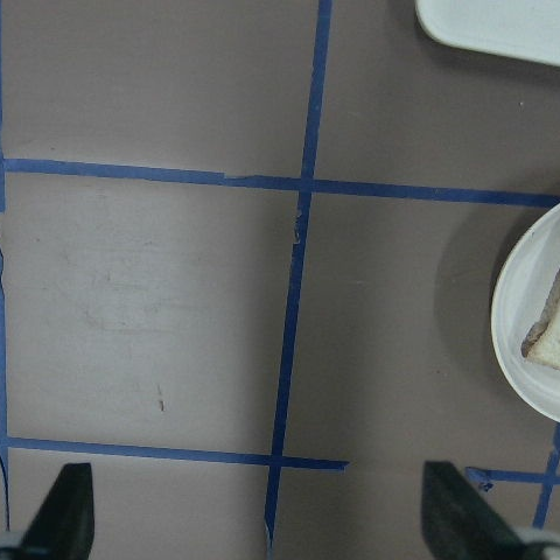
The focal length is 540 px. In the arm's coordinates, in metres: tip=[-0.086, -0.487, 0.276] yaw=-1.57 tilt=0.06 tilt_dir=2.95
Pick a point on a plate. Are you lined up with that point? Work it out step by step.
Plate: at (551, 390)
Where the gripper would land: (232, 291)
Offset right in the picture: about 0.259 m
Offset up in the picture: about -0.086 m
Picture right, in the arm's axes = (cos(yaw), sin(yaw)) = (cos(-1.57), sin(-1.57)) = (0.001, -1.000)
Picture up, in the arm's axes = (-sin(yaw), cos(yaw)) = (1.000, 0.001)
Move = offset right * picture right + offset up * picture up = 0.259 * (0.001, -1.000) + (-0.086) * (1.000, 0.001) = (-0.086, -0.259) m
Target = tip + move = (-0.086, -0.487) + (-0.086, -0.259) = (-0.172, -0.746) m
Distance to move = sqrt((-0.086)^2 + (-0.259)^2) = 0.273 m
Lined up (within 0.02 m)? 0.273 >= 0.02, so no
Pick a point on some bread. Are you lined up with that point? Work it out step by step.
Bread: at (551, 344)
Where the gripper would land: (232, 291)
Offset right in the picture: about 0.247 m
Offset up in the picture: about -0.043 m
Picture right, in the arm's axes = (cos(yaw), sin(yaw)) = (cos(-1.57), sin(-1.57)) = (0.001, -1.000)
Picture up, in the arm's axes = (-sin(yaw), cos(yaw)) = (1.000, 0.001)
Move = offset right * picture right + offset up * picture up = 0.247 * (0.001, -1.000) + (-0.043) * (1.000, 0.001) = (-0.043, -0.247) m
Target = tip + move = (-0.086, -0.487) + (-0.043, -0.247) = (-0.129, -0.734) m
Distance to move = sqrt((-0.043)^2 + (-0.247)^2) = 0.251 m
Lined up (within 0.02 m)? 0.251 >= 0.02, so no
